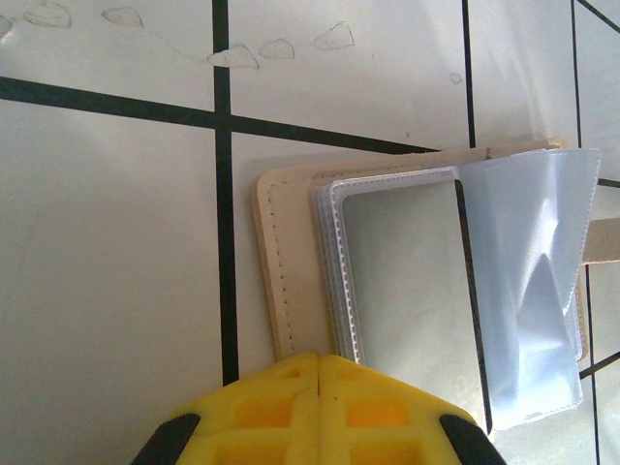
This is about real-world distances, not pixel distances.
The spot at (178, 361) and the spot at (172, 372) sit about 0.2 cm from each other.
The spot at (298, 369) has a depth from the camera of 8.2 cm.
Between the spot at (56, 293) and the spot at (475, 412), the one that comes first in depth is the spot at (56, 293).
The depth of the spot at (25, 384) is 6.5 cm.
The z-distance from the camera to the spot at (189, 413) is 6.6 cm.
